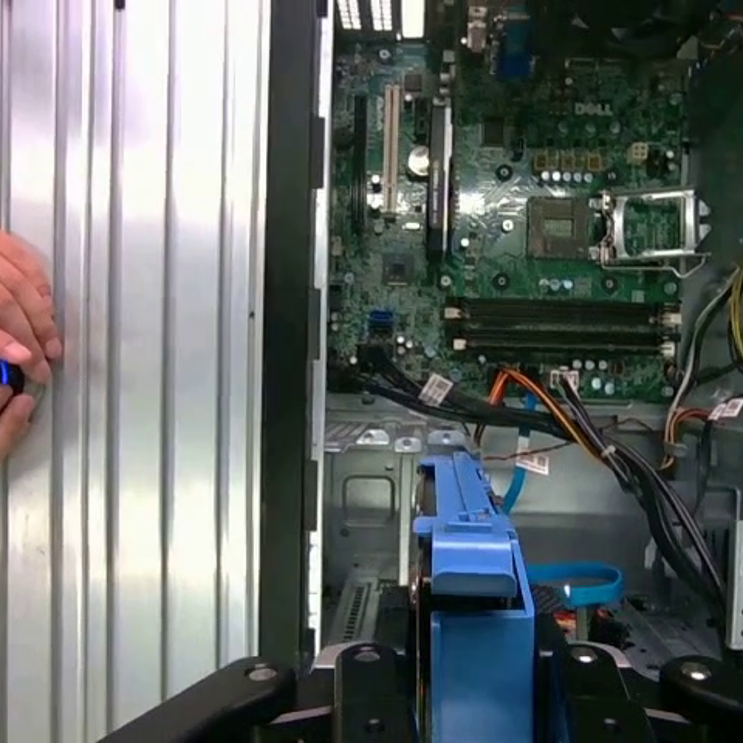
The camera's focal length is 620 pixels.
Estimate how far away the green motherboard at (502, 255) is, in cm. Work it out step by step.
True size ≈ 20.2 cm
Endpoints: (495, 368), (515, 79)
Apparent size = √((515 − 495)² + (368 − 79)²) = 290 px
Depth = focal length × true size ÷ apparent size = 620 × 20.2 ÷ 290 = 43.2 cm
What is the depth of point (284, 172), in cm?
26.6
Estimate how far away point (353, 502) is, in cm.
44.0
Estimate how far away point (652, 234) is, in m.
0.426
